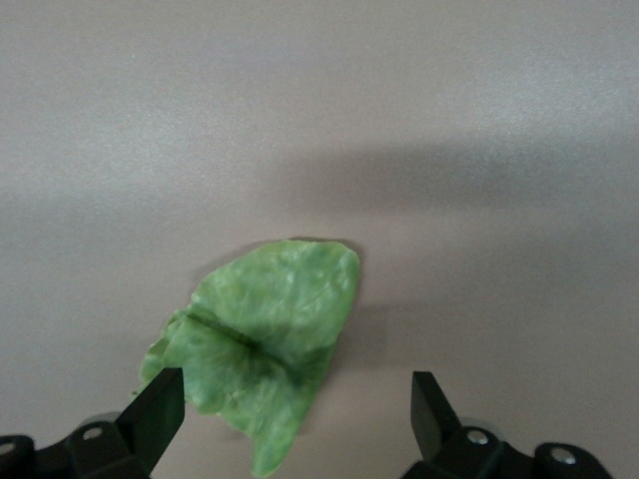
Question: how far in front of the tool tip is the lettuce at <258, 334>, along the approach
Tell me briefly.
Answer: About 0.025m.

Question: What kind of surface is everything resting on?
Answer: A smooth, plain greyish-beige surface

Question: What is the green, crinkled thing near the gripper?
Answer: A lettuce leaf

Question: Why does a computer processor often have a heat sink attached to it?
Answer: A heat sink draws heat away from the processor so it doesn't overheat.

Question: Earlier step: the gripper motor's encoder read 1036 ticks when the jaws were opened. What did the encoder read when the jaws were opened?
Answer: The encoder read 1036 ticks when the jaws were opened.

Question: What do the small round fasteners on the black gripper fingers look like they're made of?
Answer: Shiny metal

